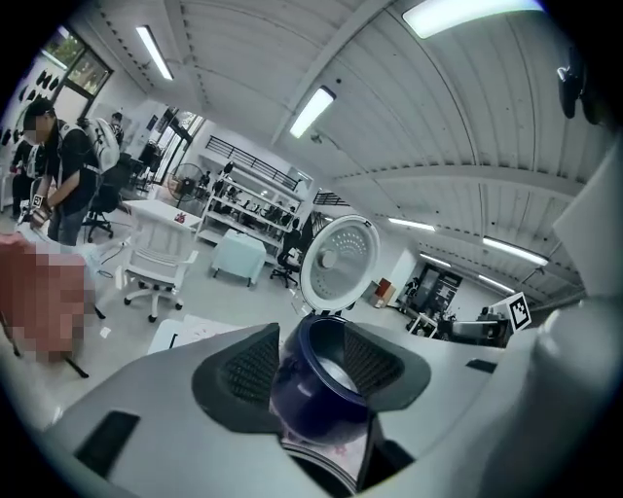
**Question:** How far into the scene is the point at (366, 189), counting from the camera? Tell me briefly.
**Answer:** 11.2 feet from the camera.

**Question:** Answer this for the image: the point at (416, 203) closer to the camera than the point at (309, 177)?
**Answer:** yes

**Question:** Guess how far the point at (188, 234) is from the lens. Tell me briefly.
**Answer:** 2.7 feet.

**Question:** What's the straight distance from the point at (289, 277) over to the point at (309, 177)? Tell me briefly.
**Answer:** Estimated: 9.1 feet.

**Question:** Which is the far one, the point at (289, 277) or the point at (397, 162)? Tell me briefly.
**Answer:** Farther: the point at (289, 277)

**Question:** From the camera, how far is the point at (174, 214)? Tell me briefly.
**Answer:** Looks like 3.2 feet.

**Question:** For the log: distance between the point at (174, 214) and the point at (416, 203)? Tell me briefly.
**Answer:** Somewhere around 13.3 feet.

